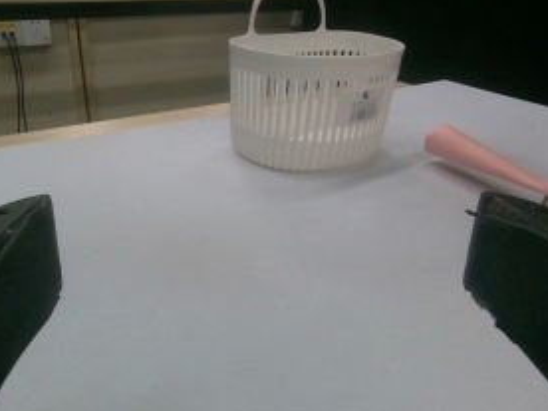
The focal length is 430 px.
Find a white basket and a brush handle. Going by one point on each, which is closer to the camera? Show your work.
White basket: at (312, 78), depth ~ 32.8 cm
Brush handle: at (447, 143), depth ~ 37.0 cm
Depths: 32.8 < 37.0
Answer: white basket
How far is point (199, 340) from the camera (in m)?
0.209
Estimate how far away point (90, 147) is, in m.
0.412
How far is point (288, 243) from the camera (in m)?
0.281
